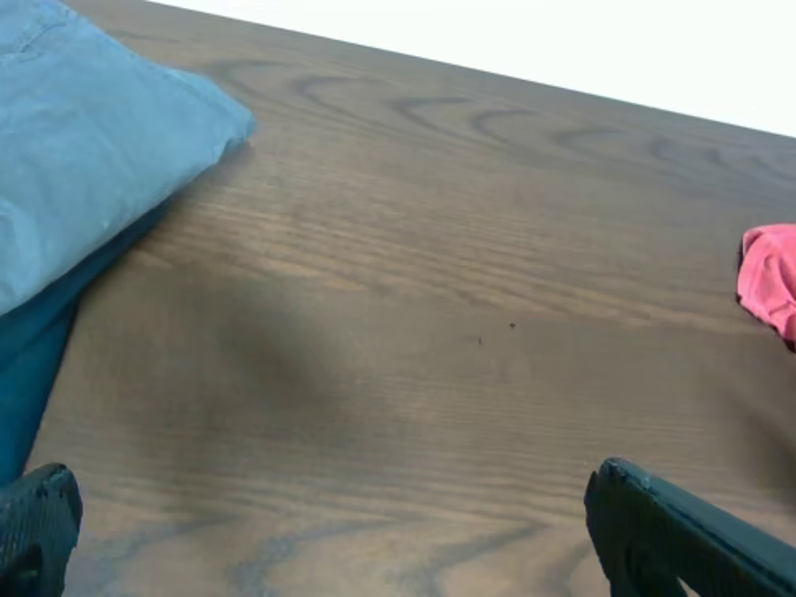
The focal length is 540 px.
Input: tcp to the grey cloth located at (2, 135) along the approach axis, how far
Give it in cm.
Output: 25.1
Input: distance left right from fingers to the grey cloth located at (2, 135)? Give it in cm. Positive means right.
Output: -19.4
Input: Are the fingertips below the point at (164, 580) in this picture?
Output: no
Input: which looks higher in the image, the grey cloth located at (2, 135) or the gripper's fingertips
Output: the grey cloth located at (2, 135)
